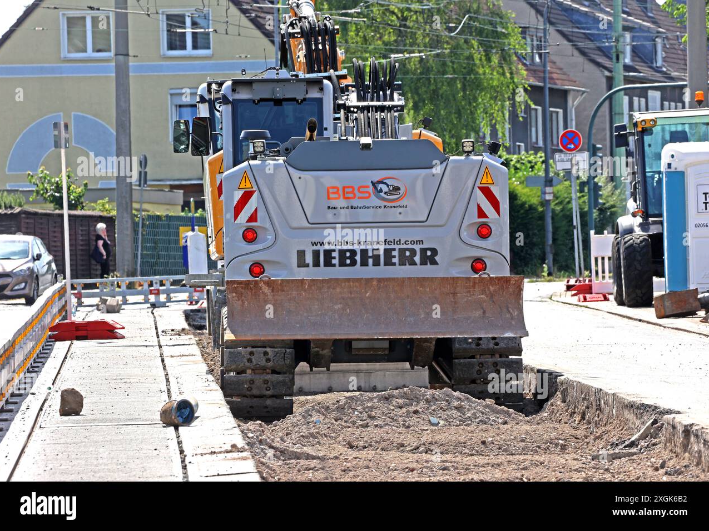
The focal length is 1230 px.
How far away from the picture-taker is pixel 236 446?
6.85 metres

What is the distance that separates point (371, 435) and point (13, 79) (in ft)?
131

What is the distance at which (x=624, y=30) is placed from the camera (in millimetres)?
60603

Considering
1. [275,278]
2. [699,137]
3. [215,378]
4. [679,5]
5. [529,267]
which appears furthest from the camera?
[529,267]

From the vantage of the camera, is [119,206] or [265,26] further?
[265,26]

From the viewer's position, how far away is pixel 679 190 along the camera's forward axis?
18.8 meters

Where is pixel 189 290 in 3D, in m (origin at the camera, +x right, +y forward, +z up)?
(-3.45, 25.75, -0.52)

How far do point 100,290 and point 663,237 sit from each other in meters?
11.9

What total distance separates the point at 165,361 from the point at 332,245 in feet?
9.10

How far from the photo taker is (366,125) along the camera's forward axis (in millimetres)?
12375

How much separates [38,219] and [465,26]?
1599 centimetres

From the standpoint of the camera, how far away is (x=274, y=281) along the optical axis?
942 centimetres

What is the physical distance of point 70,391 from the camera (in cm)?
845

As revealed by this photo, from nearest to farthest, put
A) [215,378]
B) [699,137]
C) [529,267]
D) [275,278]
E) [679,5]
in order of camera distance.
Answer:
1. [275,278]
2. [215,378]
3. [699,137]
4. [679,5]
5. [529,267]

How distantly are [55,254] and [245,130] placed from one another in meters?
23.1

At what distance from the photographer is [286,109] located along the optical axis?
12.9 metres

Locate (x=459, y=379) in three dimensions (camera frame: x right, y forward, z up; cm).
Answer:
(83, 981, -90)

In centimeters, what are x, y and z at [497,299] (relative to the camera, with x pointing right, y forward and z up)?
(110, 947, -26)

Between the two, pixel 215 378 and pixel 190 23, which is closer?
pixel 215 378

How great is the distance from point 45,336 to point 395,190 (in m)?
6.44

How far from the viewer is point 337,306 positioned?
941 centimetres

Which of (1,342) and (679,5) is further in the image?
(679,5)

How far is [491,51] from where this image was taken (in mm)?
41659
